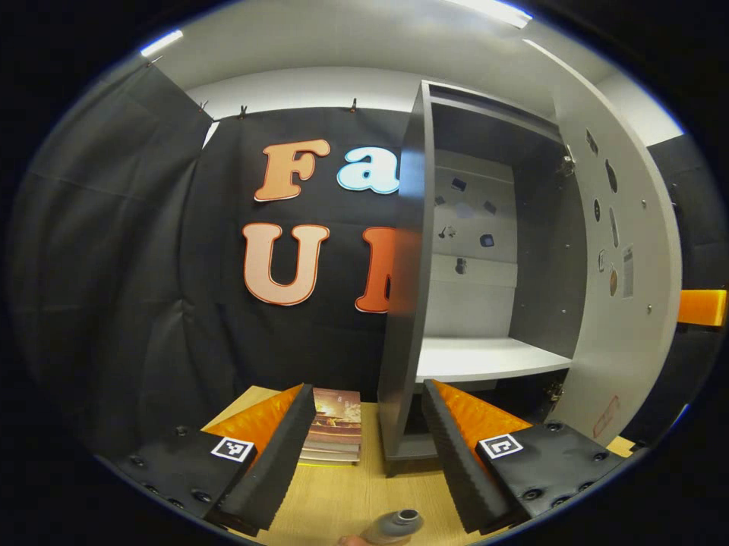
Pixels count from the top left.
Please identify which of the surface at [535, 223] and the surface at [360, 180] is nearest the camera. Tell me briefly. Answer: That would be the surface at [535, 223].
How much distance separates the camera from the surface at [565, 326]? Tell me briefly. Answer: Looks like 0.377 meters.
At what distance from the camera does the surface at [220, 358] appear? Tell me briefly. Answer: It's 0.752 meters away.
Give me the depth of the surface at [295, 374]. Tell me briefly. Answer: Somewhere near 0.769 meters.
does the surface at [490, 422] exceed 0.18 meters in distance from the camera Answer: nope
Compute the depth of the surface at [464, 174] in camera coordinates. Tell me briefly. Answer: That's 0.630 meters.
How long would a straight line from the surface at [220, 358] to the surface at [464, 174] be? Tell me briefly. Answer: Around 1.108 meters, point to point.
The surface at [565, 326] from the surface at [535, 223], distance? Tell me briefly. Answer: That's roughly 0.322 meters.
